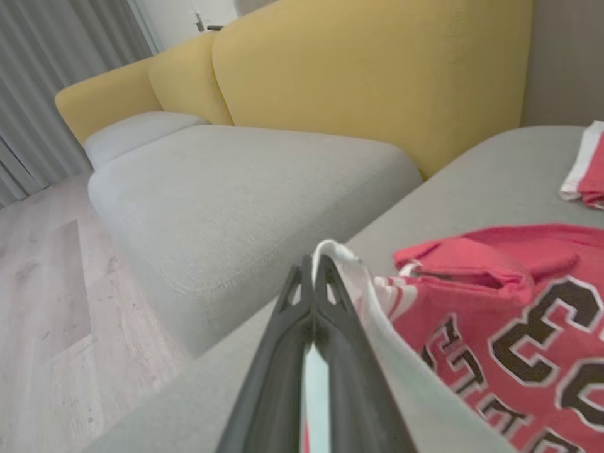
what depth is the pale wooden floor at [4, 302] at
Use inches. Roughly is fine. around 50 inches
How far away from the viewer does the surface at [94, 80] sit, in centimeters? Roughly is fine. around 216 centimeters
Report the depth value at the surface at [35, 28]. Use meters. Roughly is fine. around 2.44 meters
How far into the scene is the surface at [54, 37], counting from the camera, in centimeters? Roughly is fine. around 252 centimeters
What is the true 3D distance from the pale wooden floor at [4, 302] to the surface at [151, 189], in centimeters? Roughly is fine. around 108 centimeters
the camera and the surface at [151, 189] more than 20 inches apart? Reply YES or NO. YES
